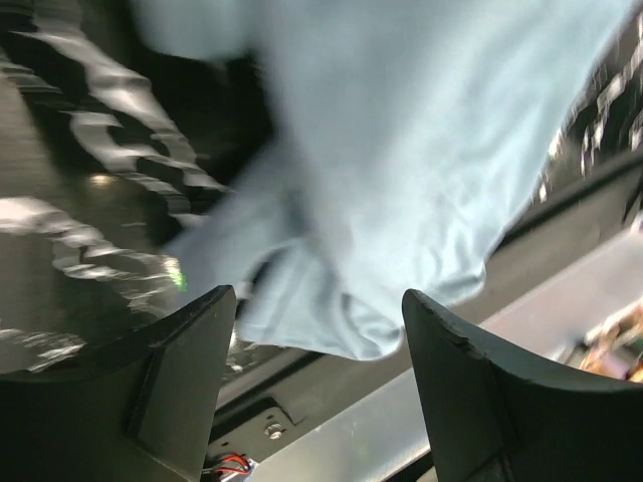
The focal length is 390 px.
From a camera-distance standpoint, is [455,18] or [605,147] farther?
[605,147]

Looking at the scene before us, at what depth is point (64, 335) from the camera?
0.18 m

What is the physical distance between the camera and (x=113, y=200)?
0.15 meters

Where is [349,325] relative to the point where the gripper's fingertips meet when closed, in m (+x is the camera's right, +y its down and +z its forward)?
(0.018, 0.031, 0.094)

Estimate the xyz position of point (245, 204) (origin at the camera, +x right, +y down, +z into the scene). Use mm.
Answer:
(-36, -19, 184)

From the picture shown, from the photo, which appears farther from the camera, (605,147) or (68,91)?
(605,147)

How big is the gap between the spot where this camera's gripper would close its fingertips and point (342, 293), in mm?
78

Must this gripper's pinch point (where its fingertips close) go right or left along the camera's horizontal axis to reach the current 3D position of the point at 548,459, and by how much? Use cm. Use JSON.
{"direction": "right", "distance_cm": 3.6}

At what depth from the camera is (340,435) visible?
44.7cm

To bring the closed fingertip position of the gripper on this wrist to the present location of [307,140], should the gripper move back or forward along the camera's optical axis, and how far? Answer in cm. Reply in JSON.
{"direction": "forward", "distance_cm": 2.9}

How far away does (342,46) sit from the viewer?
157 mm

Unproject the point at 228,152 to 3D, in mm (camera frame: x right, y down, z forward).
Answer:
(-39, -39, 163)

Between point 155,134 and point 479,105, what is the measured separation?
16.9 centimetres

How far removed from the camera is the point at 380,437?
536 millimetres

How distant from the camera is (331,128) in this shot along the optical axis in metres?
0.18

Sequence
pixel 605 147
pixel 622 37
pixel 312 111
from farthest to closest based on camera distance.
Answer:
pixel 605 147 > pixel 622 37 > pixel 312 111

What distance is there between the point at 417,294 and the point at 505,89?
0.15 meters

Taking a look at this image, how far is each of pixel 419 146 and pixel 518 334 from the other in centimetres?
42.8

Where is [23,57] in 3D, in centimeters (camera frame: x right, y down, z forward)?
(-8.7, -5.5, 11.3)

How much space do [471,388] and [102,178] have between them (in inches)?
5.57

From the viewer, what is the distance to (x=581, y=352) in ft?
2.63

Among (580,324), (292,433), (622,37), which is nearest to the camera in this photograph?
(622,37)

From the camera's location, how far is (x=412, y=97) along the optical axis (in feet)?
0.63

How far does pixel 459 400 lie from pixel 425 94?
15.3 centimetres

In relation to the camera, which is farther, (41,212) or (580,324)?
(580,324)

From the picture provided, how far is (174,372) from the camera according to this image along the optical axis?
90mm

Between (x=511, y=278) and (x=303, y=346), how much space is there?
246mm
